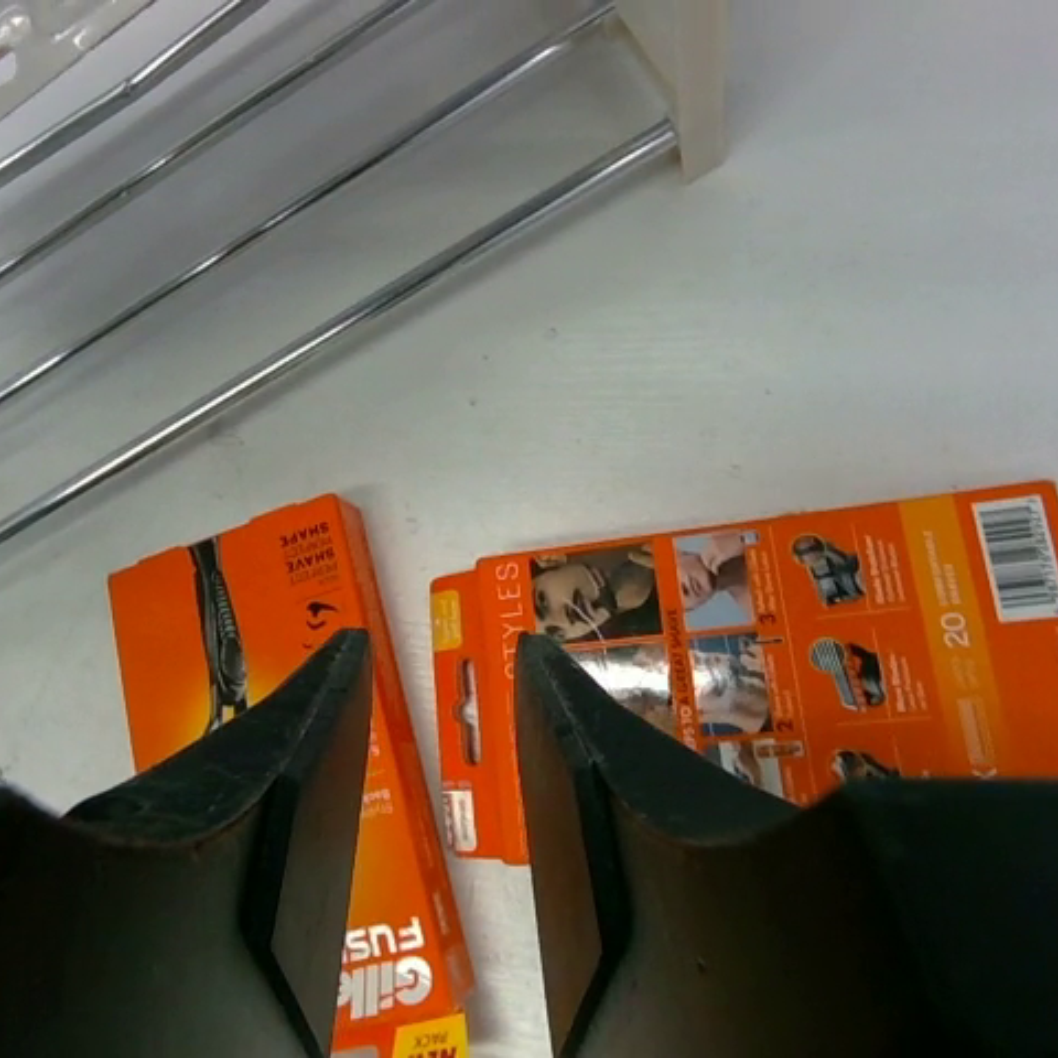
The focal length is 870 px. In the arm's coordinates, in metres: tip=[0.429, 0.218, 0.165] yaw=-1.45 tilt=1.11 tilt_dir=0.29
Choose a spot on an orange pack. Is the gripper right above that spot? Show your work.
Orange pack: pixel (827, 649)
Where the gripper would land: (580, 677)
Gap right in the image ≈ 0.077 m
Gap up in the image ≈ 0.007 m
Image right, in the arm's axes = (cos(yaw), sin(yaw)) = (cos(-1.45), sin(-1.45)) = (0.121, -0.993)
Image up, in the arm's axes = (-sin(yaw), cos(yaw)) = (0.993, 0.121)
Move = gap right × image right + gap up × image up = 0.077 × (0.121, -0.993) + 0.007 × (0.993, 0.121) = (0.016, -0.076) m
Target = tip + move = (0.429, 0.218) + (0.016, -0.076) = (0.445, 0.142) m
Length of the move = √(0.016² + (-0.076)²) = 0.078 m
Lined up (within 0.02 m)? 0.078 ≥ 0.02, so no
